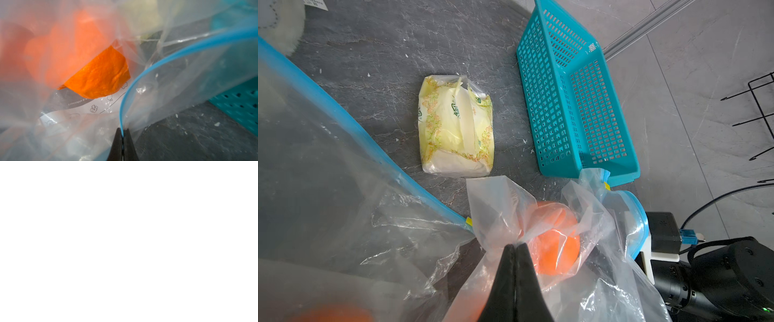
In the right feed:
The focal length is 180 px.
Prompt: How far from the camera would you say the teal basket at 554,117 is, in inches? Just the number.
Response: 12.0

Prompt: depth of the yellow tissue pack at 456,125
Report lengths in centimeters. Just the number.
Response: 21.5

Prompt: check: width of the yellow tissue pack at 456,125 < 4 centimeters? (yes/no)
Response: no

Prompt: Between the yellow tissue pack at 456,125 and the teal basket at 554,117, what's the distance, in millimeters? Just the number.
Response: 166

